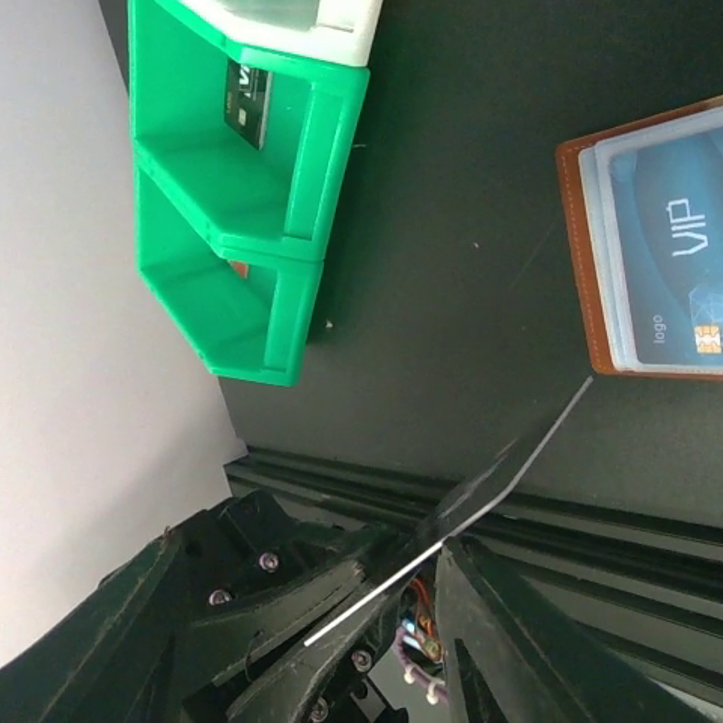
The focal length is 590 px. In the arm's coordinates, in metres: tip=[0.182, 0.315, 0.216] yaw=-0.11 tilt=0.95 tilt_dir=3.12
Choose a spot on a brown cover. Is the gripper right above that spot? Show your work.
Brown cover: at (568, 169)
Where the gripper would land: right of the image
Offset right in the image: about -0.092 m
Offset up in the image: about 0.022 m
Image right, in the arm's axes = (cos(yaw), sin(yaw)) = (cos(-0.11), sin(-0.11)) = (0.994, -0.110)
Image up, in the arm's axes = (-sin(yaw), cos(yaw)) = (0.110, 0.994)
Move = offset right * image right + offset up * image up = -0.092 * (0.994, -0.110) + 0.022 * (0.110, 0.994) = (-0.089, 0.032) m
New position = tip + move = (0.182, 0.315) + (-0.089, 0.032) = (0.093, 0.347) m
Length of the move = sqrt((-0.089)^2 + 0.032^2) = 0.095 m
Lined up (within 0.02 m)? 0.095 >= 0.02, so no
